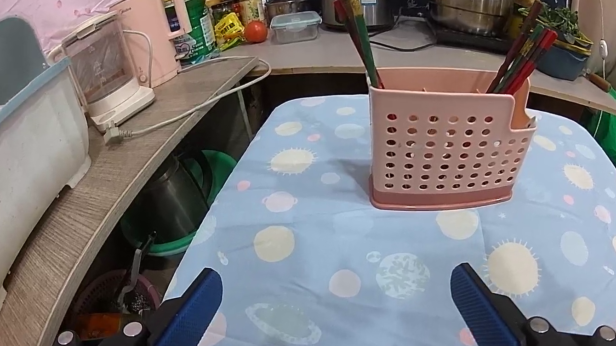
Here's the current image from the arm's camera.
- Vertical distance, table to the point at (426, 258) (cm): 0.0
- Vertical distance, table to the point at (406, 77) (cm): 13.3
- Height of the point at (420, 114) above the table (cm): 12.1
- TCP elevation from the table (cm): 13.0
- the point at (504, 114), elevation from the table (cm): 12.4
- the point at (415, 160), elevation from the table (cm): 6.8
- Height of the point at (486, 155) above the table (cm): 7.5
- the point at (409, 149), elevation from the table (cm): 8.1
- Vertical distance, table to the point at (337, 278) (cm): 0.0
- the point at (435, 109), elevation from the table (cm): 12.8
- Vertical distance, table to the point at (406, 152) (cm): 7.8
